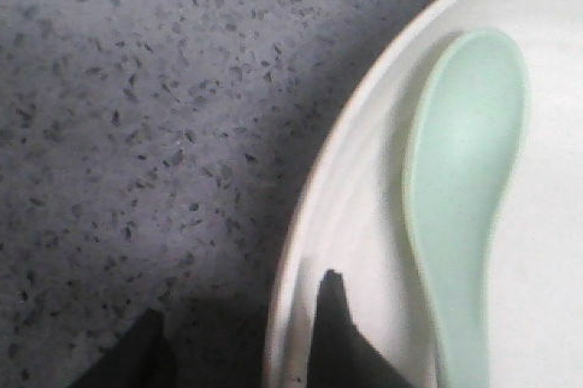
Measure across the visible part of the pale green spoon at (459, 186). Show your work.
Actual span: about 9.0 cm
Edges: (437, 369), (479, 31)
Span in pixels = sqrt((479 - 437)^2 + (369 - 31)^2) = 341 px
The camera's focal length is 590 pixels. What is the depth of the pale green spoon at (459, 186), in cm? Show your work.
Distance from the camera = focal length * actual span / span in pixels = 590 * 9.0 / 341 = 15.6 cm
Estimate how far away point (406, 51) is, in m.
0.138
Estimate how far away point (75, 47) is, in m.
0.133
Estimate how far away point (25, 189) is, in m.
0.126
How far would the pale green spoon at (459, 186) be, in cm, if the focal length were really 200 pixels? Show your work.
Distance from the camera = focal length * actual span / span in pixels = 200 * 9.0 / 341 = 5.3 cm
